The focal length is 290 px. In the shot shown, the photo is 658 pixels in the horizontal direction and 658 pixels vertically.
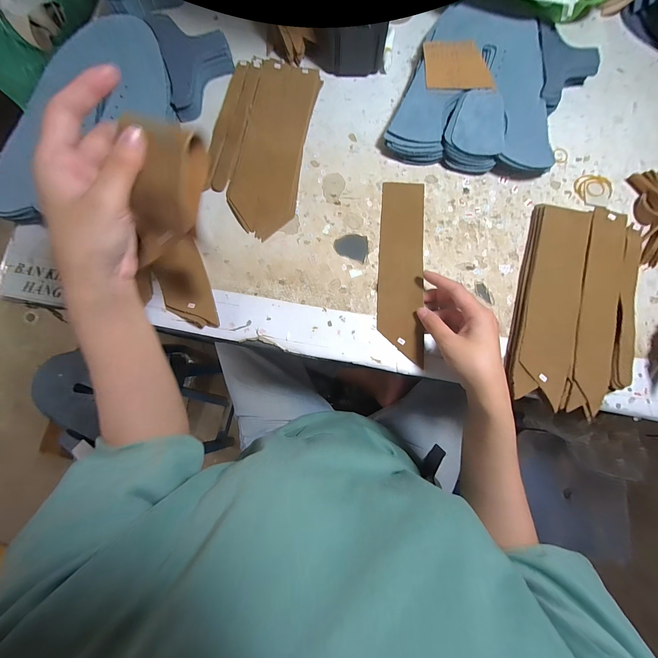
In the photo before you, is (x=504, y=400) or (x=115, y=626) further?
(x=504, y=400)

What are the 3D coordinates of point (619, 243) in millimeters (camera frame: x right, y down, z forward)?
(346, -102, 341)

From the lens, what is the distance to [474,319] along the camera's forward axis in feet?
0.935

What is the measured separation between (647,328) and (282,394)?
20.01 inches

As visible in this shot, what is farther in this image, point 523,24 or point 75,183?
point 523,24

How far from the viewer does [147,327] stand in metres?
0.264

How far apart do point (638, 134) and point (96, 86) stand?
62.1 cm

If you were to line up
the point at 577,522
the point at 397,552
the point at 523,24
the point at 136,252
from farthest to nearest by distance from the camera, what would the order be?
the point at 577,522 > the point at 523,24 > the point at 136,252 > the point at 397,552

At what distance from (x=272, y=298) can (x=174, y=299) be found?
4.63 inches

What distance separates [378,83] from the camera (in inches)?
15.78

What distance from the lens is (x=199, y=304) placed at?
0.342m

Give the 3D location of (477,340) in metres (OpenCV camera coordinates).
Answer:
(0.145, 0.011, 0.279)

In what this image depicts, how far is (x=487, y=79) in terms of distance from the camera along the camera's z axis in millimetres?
369

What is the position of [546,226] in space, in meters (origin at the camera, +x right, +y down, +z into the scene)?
(0.259, -0.122, 0.342)

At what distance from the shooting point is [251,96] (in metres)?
0.387

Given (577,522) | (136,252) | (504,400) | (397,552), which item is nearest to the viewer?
(397,552)

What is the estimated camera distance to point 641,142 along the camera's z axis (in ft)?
1.278

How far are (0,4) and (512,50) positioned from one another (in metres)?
1.097

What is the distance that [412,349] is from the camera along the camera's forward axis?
0.337 meters

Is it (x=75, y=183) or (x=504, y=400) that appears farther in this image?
(x=504, y=400)

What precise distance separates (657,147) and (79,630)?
0.728 m

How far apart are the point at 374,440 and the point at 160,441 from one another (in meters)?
0.259

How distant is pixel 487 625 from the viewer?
152 millimetres
